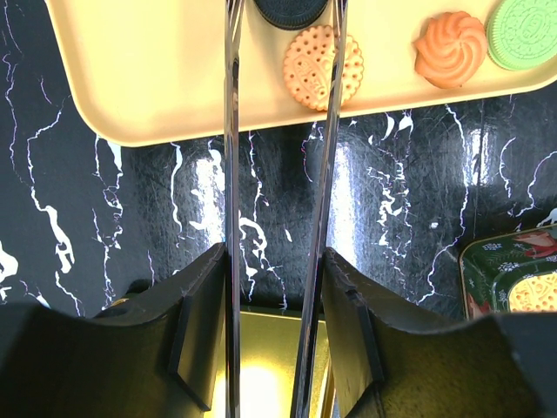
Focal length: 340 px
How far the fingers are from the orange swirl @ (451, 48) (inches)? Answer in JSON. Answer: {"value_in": 6.2}
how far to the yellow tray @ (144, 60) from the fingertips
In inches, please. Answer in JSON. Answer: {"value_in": 6.1}
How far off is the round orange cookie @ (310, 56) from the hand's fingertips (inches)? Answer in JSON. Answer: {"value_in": 4.8}
